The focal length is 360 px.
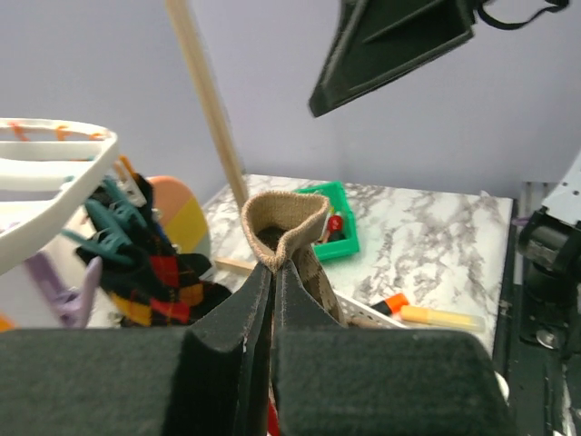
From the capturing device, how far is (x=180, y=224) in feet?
2.054

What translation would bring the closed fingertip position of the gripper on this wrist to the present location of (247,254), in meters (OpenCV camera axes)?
(-0.093, 0.051, 0.624)

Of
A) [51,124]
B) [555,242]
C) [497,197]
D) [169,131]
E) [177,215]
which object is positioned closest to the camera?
[51,124]

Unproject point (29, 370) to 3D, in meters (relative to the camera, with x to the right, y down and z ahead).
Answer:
(-0.023, 0.013, 0.031)

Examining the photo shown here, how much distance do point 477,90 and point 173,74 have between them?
0.669m

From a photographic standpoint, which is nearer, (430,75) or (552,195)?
(552,195)

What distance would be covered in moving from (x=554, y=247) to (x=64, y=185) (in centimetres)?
53.1

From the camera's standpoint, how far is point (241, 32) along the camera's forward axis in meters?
0.847

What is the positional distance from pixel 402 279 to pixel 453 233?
0.158m

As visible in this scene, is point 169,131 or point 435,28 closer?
point 435,28

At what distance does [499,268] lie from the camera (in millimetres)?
605

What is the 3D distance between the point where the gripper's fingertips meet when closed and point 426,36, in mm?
153

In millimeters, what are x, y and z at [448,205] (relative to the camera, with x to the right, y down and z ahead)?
(336, -36, 765)

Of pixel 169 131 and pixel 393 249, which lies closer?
pixel 393 249

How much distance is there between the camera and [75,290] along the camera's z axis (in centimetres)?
20.5

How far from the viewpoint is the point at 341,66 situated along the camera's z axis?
20.0 centimetres

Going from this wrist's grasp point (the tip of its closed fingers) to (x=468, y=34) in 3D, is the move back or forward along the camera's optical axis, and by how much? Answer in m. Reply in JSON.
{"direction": "forward", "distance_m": 0.036}

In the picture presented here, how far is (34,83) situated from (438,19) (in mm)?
650

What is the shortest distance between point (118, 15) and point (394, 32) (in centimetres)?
70.7

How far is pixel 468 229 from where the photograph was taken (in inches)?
27.39

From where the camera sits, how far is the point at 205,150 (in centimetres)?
96.8

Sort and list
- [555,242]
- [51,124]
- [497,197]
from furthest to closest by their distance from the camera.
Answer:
[497,197] > [555,242] > [51,124]

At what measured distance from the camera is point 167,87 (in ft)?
2.711

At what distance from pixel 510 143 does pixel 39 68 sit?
88.9cm

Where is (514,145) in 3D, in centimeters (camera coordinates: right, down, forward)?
(45.6, -15.8, 72.7)

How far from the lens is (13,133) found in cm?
40.0

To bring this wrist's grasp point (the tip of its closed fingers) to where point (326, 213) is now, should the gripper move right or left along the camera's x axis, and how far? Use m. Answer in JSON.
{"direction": "right", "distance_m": 0.022}
